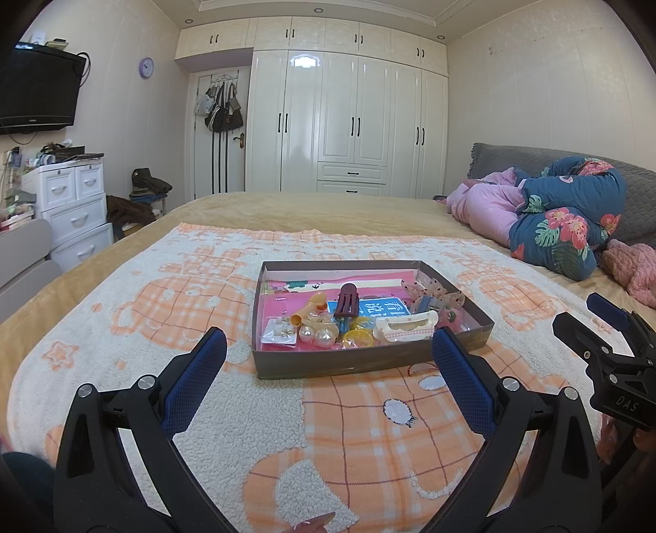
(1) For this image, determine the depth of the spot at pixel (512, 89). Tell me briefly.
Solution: Estimated at 1.41 m.
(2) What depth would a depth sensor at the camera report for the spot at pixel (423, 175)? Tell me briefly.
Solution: Looks like 2.76 m.
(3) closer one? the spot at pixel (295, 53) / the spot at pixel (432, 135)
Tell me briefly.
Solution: Should be the spot at pixel (295, 53).
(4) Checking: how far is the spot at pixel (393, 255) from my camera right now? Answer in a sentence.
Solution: It's about 0.58 m away.
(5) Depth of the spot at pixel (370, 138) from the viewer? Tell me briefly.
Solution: Depth: 2.57 m.
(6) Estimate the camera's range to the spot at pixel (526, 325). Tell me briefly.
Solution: 0.31 m or so.
